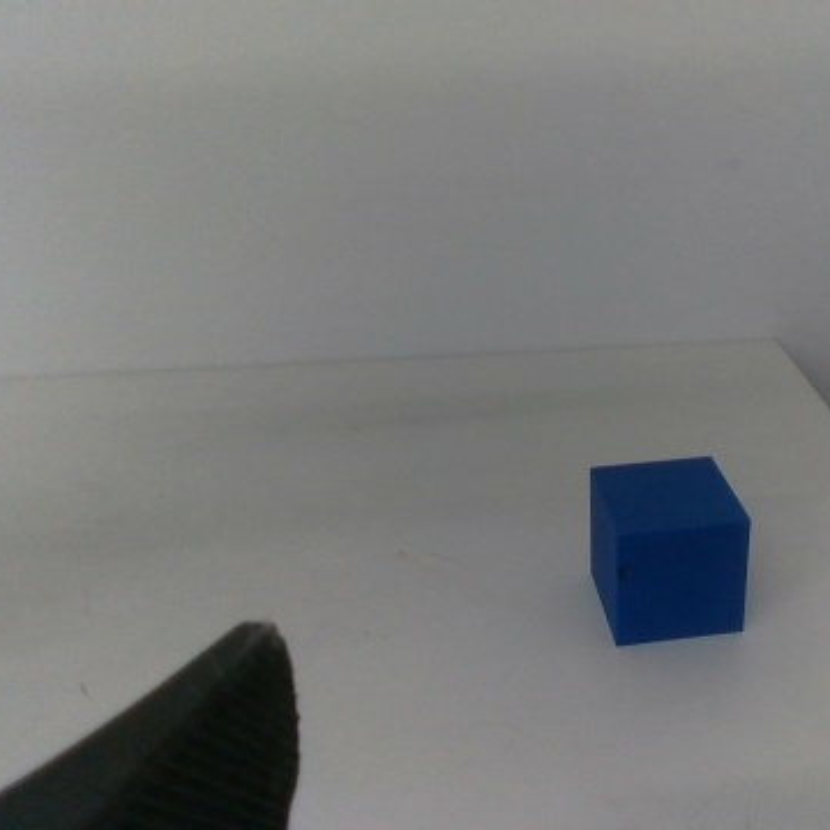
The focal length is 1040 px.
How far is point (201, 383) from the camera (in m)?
0.630
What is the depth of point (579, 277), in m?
0.650
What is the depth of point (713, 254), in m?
0.654
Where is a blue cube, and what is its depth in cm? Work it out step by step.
Pixel: (669, 522)
Edges: (661, 461), (678, 637)
Apparent span = sqrt((678 - 661)^2 + (637 - 461)^2) = 177 px
True span ≈ 7.0 cm
Depth = focal length * true span / apparent span = 1040 * 7.0 / 177 = 41.1 cm
